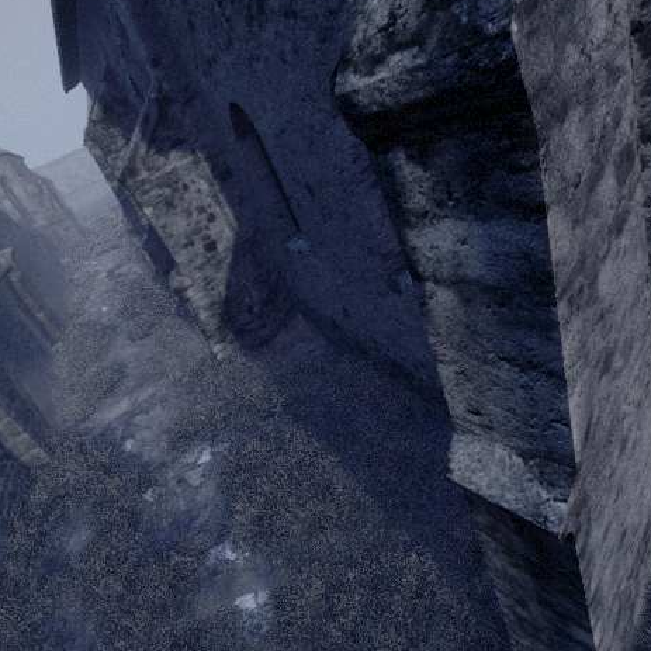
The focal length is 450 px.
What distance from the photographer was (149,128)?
6740 mm

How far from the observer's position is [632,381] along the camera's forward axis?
2.46 metres

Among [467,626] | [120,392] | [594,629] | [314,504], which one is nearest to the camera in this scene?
[594,629]

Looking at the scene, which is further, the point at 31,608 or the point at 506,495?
the point at 31,608

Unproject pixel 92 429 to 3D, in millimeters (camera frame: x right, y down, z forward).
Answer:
(-4674, 2072, 8884)

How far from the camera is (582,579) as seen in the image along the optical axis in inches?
87.3

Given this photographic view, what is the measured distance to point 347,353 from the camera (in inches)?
294

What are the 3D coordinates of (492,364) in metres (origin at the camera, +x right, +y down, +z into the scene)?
(0.73, 0.17, 2.01)

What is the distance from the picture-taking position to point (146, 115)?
21.9 ft

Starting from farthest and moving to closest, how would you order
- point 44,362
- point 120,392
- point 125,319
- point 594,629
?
1. point 125,319
2. point 44,362
3. point 120,392
4. point 594,629

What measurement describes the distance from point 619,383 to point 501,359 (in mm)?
805

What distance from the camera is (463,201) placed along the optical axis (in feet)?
5.45

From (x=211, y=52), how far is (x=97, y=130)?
6.17 metres

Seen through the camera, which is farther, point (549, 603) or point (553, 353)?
point (549, 603)

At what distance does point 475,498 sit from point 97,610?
196 inches

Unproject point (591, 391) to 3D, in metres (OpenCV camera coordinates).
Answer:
(1.16, 0.29, 2.01)

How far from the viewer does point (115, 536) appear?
607cm

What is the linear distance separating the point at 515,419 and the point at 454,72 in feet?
4.87

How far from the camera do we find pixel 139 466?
728 centimetres

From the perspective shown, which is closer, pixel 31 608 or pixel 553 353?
pixel 553 353

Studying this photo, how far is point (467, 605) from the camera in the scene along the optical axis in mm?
3642

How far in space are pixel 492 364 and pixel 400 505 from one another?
3145 mm

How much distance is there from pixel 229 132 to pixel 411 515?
5462 mm
